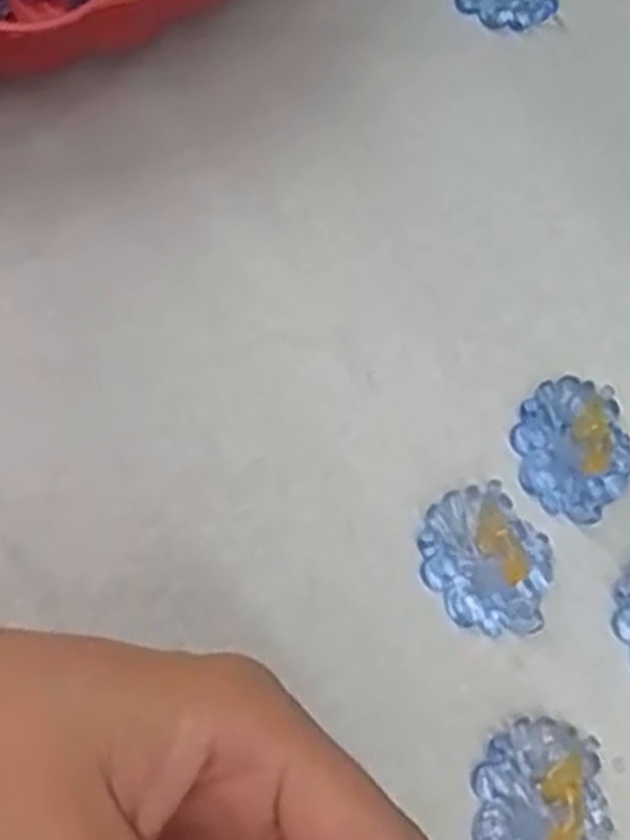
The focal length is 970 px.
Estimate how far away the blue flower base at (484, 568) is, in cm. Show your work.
Opposite edges: (492, 481), (492, 637)
Physical span ≈ 3.9 cm
Span in pixels = 637 − 481 = 156 px
Distance from the camera = focal length × physical span ÷ span in pixels = 970 × 3.9 ÷ 156 = 24.2 cm
